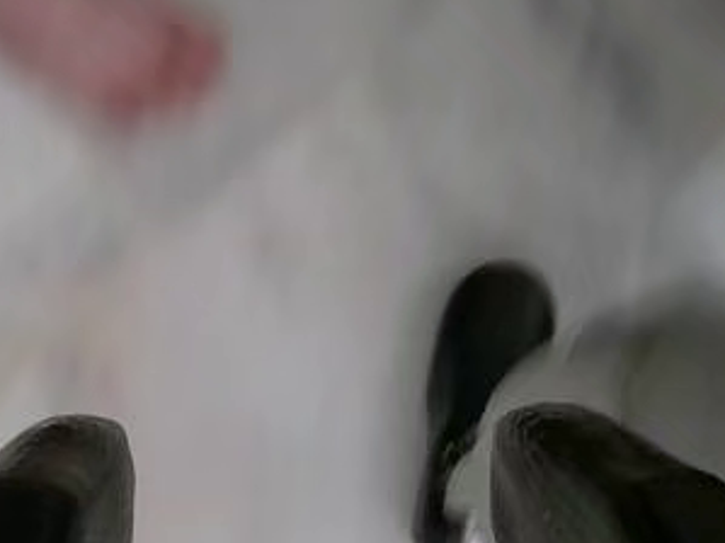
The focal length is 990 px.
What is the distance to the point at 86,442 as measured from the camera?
0.09m

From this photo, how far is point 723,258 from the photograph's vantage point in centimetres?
68.5

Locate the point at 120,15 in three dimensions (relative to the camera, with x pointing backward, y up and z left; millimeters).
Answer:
(-665, 172, 164)

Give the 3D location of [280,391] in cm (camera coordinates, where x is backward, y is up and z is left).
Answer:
(-65.8, -8.0, 5.6)

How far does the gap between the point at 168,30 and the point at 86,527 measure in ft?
2.11

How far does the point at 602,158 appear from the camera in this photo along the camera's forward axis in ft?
2.28

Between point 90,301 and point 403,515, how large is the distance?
0.26 m

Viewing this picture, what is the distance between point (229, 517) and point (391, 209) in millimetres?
235

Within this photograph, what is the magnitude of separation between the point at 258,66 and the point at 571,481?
25.07 inches

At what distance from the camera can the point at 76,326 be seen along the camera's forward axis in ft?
2.17

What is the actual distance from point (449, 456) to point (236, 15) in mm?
338

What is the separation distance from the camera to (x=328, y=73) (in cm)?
69.6

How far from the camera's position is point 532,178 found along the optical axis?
688 millimetres

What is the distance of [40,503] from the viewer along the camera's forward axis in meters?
0.07

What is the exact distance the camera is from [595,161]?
694 millimetres

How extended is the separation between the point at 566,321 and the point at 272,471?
0.22 metres

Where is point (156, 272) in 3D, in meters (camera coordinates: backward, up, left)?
(-0.667, 0.000, 0.142)

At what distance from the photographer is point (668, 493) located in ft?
0.25
